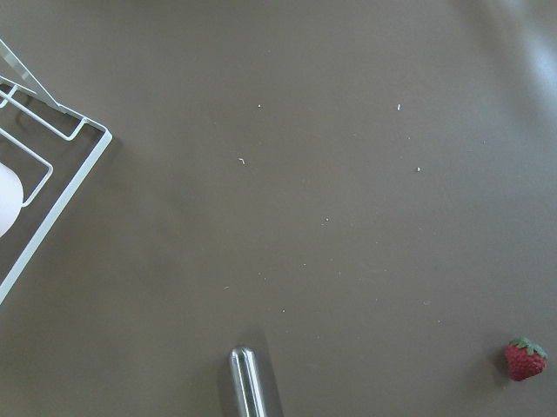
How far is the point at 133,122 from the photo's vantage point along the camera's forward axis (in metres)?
0.402

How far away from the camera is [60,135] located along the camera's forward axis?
36.6 cm

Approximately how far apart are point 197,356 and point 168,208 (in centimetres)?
13.6

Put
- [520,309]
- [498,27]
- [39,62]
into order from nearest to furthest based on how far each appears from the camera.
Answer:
[520,309], [39,62], [498,27]

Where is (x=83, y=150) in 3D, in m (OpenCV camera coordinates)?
(-0.187, -0.058, 0.388)

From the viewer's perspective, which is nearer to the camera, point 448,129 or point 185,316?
point 185,316

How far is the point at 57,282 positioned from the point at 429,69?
1.412 ft

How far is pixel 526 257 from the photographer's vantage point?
0.392 metres

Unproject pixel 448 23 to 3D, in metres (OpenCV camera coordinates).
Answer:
(0.194, -0.215, 0.461)

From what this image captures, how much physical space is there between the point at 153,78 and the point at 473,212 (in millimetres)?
350

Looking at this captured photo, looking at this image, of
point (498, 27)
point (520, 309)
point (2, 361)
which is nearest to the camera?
point (2, 361)

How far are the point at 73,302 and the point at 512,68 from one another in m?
0.510

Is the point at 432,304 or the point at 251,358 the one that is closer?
the point at 251,358

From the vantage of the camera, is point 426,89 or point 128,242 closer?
point 128,242

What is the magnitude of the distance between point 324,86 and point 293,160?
0.300ft

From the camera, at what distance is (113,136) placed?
15.60 inches

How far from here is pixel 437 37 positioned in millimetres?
455

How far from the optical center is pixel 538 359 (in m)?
0.336

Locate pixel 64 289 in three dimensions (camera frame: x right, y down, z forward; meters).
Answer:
(-0.188, 0.069, 0.355)

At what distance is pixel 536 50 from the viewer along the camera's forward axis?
45.9 cm

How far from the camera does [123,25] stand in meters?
0.432

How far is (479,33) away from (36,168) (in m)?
0.491

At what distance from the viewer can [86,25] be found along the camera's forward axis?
0.428 m
